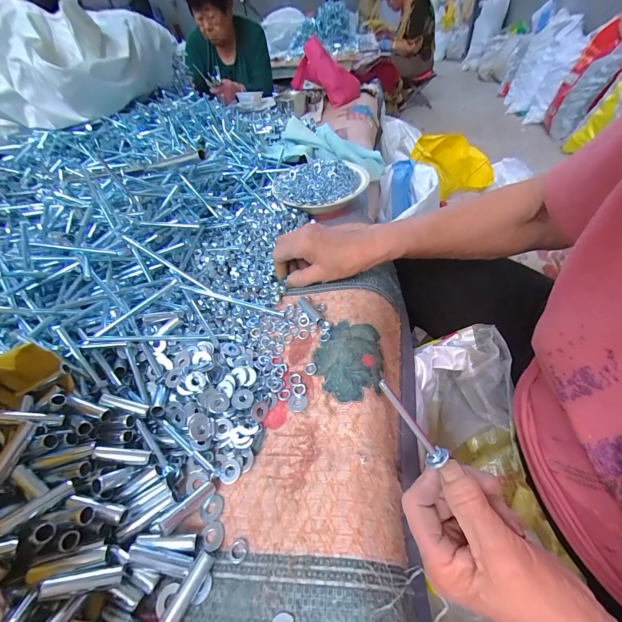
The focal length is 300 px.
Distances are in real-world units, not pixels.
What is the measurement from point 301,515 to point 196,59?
1424mm

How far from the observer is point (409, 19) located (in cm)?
207.3

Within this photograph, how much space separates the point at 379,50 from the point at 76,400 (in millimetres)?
2836

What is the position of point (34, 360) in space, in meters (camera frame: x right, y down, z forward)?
(-0.246, 0.044, 0.265)

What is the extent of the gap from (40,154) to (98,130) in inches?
5.36

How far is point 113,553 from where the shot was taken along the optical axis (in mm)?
207

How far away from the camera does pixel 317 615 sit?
0.180m

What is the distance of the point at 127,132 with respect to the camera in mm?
681

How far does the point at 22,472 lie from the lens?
0.219m

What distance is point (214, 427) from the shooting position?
0.272m

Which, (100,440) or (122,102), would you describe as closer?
(100,440)

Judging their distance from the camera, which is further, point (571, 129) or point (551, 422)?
point (571, 129)

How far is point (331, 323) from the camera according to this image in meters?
0.346

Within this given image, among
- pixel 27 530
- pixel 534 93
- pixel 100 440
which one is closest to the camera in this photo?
pixel 27 530

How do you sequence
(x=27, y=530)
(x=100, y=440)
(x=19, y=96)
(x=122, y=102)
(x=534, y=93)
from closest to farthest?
(x=27, y=530)
(x=100, y=440)
(x=19, y=96)
(x=122, y=102)
(x=534, y=93)

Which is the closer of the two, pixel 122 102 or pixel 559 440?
pixel 559 440

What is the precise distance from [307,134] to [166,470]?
68.5cm

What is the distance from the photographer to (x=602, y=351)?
0.203m

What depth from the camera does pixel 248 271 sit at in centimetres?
42.6

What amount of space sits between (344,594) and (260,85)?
192.4 centimetres

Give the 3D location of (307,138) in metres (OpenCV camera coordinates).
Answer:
(-0.007, -0.386, 0.668)

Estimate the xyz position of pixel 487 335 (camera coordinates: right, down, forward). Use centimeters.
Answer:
(24.1, 3.3, 40.6)

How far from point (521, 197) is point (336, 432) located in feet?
1.027
